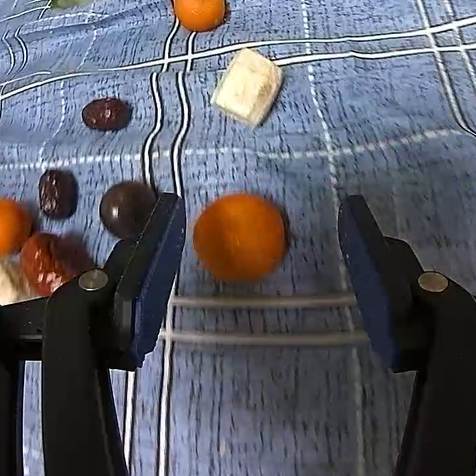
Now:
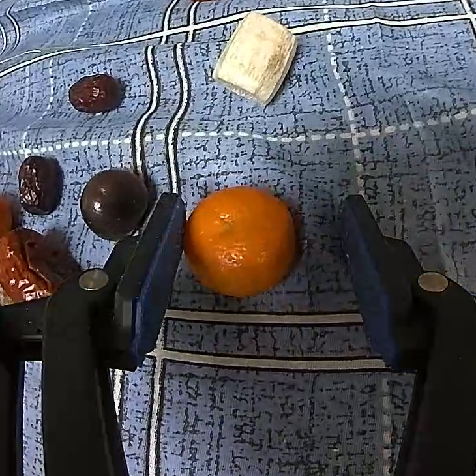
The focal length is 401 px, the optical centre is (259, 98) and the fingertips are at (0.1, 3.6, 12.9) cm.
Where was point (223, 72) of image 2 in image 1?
[220, 100]
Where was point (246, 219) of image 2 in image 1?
[241, 221]
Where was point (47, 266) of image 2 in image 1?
[70, 265]
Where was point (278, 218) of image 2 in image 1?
[266, 219]
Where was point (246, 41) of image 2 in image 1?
[239, 73]
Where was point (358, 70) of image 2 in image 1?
[334, 99]
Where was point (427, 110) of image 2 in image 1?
[389, 133]
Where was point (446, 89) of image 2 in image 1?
[406, 115]
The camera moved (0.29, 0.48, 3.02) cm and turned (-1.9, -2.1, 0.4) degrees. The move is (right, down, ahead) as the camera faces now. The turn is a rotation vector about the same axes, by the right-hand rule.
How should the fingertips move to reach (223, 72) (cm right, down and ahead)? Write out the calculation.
Match in image 1: (220, 100)
Lens distortion: small
With the camera's turn undone = (220, 100) rotated by (1.9, 2.1, -0.4) degrees = (235, 87)
Disparity in y = 87 - 72 = 15 px
Pixels from centre = 87 - 98 = -11 px
Depth = (focal length * move down - pixels from centre * move ahead) / disparity = (401 * 0.48 - (-11) * 3.02) / 15 = (192.48 - (-33.22)) / 15 = 225.7 / 15 = 15.0 cm
Right of the camera = (x - centre x) * depth / focal length = (223 - 259) * 15.0 / 401 = -1.3 cm
Down from the camera = (y - centre y) * depth / focal length = (72 - 98) * 15.0 / 401 = -1.0 cm
From the fingertips = (right, down, depth) - fingertips = (-1.3, -1.0, 15.0) - (0.1, 3.6, 12.9) = (-1.4, -4.6, 2.1) cm
If I closed now, would that point be between the fingertips? no
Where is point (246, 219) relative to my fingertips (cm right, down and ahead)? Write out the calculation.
Match in image 1: (241, 221)
Lens distortion: too large to triangulate
Depth by eye ~ 10.9 cm
Right of the camera = (x - centre x) * depth / focal length = (246 - 259) * 10.9 / 401 = -0.4 cm
Down from the camera = (y - centre y) * depth / focal length = (219 - 98) * 10.9 / 401 = 3.3 cm
From the fingertips = (right, down, depth) - fingertips = (-0.4, 3.3, 10.9) - (0.1, 3.6, 12.9) = (-0.5, -0.3, -2.0) cm
If I closed now, would that point be between the fingertips? yes
